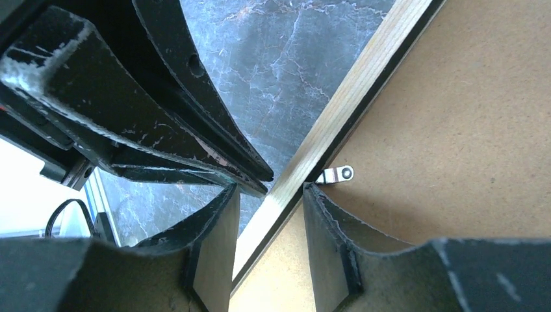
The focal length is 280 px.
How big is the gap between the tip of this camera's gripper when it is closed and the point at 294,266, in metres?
0.048

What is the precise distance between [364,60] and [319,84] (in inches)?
1.73

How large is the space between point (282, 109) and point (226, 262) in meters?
0.113

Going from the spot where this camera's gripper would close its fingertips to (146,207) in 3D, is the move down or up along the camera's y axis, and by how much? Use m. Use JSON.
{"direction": "down", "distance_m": 0.043}

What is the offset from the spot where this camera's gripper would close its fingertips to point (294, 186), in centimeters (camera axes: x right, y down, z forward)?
(1.3, -0.1, 0.2)

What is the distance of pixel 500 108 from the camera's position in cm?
10.1

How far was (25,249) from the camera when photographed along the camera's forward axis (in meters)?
0.033

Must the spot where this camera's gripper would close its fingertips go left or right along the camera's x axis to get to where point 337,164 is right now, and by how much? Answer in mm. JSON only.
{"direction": "right", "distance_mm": 34}

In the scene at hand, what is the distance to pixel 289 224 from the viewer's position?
164 millimetres

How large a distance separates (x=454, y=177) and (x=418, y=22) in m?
0.064

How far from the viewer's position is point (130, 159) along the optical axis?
0.436 feet

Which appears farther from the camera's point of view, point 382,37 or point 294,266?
point 294,266

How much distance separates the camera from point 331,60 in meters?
0.163

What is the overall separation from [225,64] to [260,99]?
58mm

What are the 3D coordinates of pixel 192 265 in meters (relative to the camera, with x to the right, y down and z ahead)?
(-0.018, 0.024, 0.061)

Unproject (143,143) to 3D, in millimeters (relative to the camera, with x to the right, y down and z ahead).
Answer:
(-45, -4, 97)

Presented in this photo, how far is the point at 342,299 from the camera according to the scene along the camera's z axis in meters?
0.062

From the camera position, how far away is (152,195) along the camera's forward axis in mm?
321

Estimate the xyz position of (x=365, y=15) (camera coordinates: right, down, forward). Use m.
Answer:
(0.049, -0.076, 0.150)

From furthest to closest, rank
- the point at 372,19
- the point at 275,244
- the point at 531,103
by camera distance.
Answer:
the point at 275,244 > the point at 372,19 > the point at 531,103

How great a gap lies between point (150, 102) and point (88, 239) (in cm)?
7.1

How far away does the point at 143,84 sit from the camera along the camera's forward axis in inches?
4.24

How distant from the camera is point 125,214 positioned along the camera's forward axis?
1.232 feet

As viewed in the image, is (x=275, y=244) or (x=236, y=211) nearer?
(x=236, y=211)

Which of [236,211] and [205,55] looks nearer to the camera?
[236,211]

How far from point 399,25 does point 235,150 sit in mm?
92

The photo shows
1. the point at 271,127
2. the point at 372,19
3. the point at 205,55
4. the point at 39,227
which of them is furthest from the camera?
the point at 39,227
